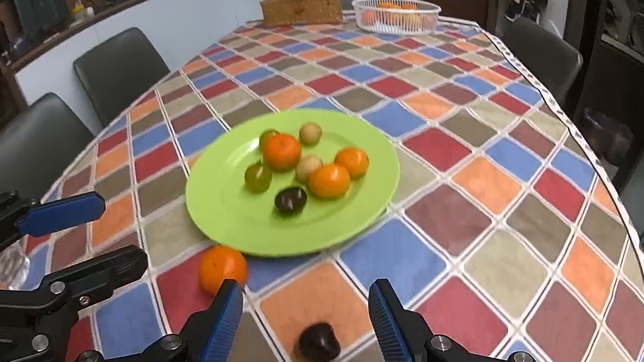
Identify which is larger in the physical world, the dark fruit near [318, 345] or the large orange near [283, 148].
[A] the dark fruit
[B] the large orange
B
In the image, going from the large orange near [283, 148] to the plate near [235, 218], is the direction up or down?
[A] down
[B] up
A
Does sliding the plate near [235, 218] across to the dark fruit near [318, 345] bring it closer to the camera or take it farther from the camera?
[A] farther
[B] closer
B
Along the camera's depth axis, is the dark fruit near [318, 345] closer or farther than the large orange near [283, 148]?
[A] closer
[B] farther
A
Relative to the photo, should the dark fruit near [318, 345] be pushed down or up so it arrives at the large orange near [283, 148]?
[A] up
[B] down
A
